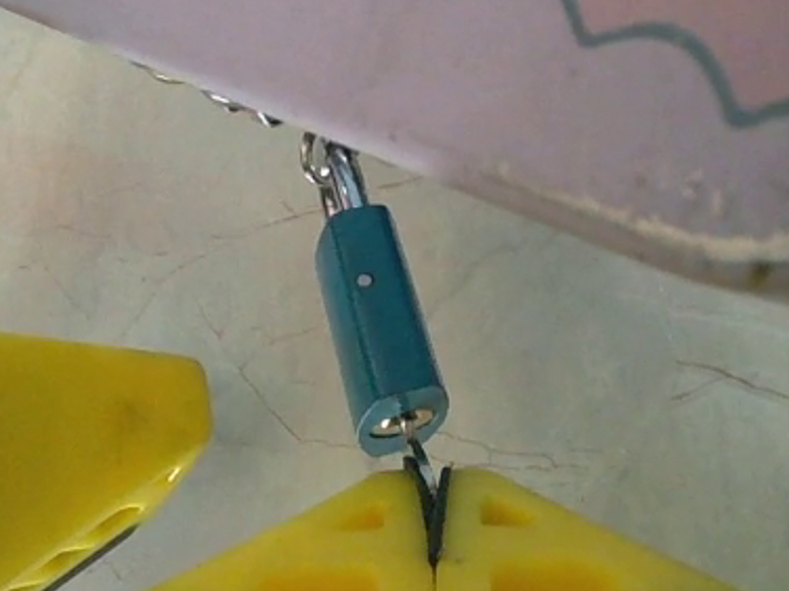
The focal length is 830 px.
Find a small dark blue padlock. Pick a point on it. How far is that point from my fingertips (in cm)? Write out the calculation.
Where the fingertips would meet: at (433, 520), depth ≈ 9.3 cm
Small dark blue padlock: at (391, 374), depth ≈ 9.0 cm
Forward = object depth - fingertip depth = 9.0 - 9.3 = -0.3 cm
Right of the fingertips ≈ -0.5 cm
Down from the fingertips ≈ -1.7 cm
Straight-line distance = √(forward² + right² + down²) = √((-0.3)² + (-0.5)² + (-1.7)²) = 1.8 cm
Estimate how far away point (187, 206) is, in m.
0.232
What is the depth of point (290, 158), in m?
0.198
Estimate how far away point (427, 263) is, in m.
0.157
